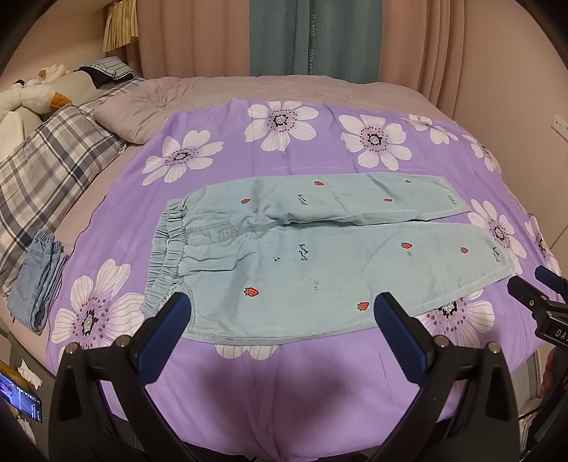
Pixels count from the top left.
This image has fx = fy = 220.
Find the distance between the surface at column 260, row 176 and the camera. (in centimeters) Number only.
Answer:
44.5
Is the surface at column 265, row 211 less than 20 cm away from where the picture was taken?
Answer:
no
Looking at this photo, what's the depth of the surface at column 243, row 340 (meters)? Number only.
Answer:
0.240
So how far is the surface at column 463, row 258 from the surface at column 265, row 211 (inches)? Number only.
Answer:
15.3
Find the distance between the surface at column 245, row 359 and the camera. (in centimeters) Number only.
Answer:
22.3
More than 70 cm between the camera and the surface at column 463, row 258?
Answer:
no
